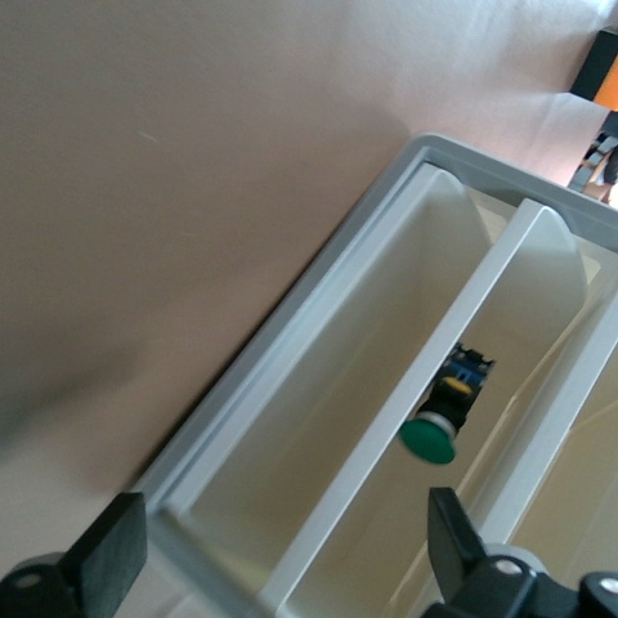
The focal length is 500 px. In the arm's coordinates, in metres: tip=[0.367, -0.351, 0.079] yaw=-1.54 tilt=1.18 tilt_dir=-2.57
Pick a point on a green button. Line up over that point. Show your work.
Green button: pixel (428, 440)
Spot straight below the gripper: (120, 361)
Error right in the image ~ 0.080 m
Error up in the image ~ -0.088 m
Image right, in the arm's axes = (cos(yaw), sin(yaw)) = (cos(-1.54), sin(-1.54)) = (0.031, -1.000)
Image up, in the arm's axes = (-sin(yaw), cos(yaw)) = (1.000, 0.031)
Move = error right * image right + error up * image up = 0.080 * (0.031, -1.000) + (-0.088) * (1.000, 0.031) = (-0.086, -0.083) m
Target = tip + move = (0.367, -0.351) + (-0.086, -0.083) = (0.281, -0.434) m
Length of the move = sqrt((-0.086)**2 + (-0.083)**2) = 0.120 m
Lined up already (within 0.02 m)? 0.120 >= 0.02, so no
